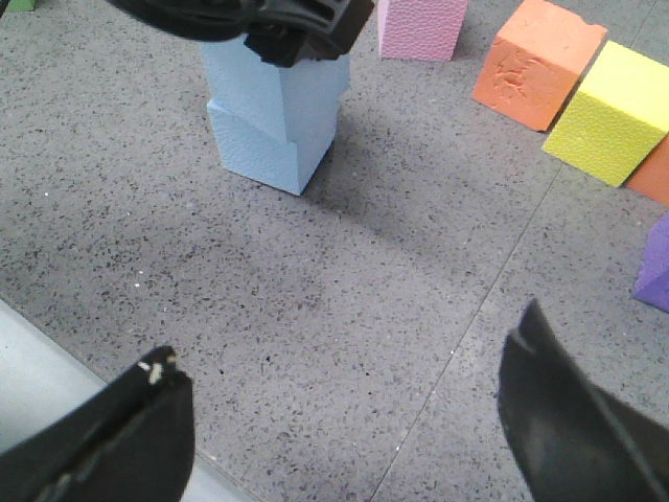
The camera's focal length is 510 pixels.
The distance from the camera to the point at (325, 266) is 0.323 metres.
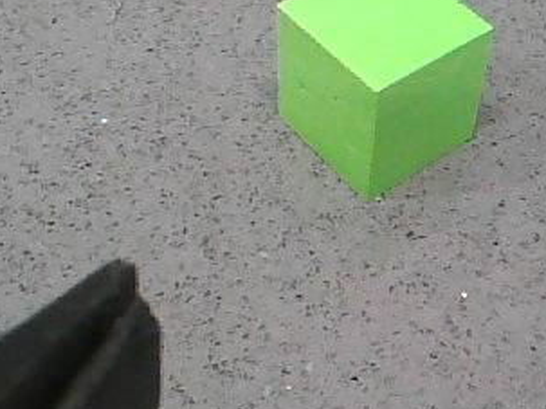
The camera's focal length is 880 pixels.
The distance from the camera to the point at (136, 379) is 0.107 metres.
